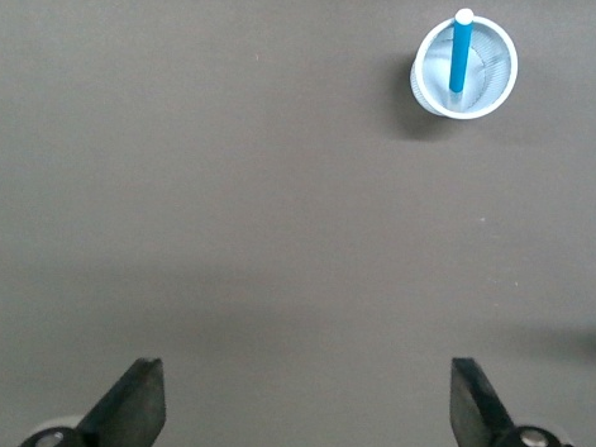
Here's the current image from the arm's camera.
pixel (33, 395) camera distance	25.6in
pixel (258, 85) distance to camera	21.2in
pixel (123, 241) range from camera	23.4in
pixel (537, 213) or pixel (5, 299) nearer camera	pixel (537, 213)
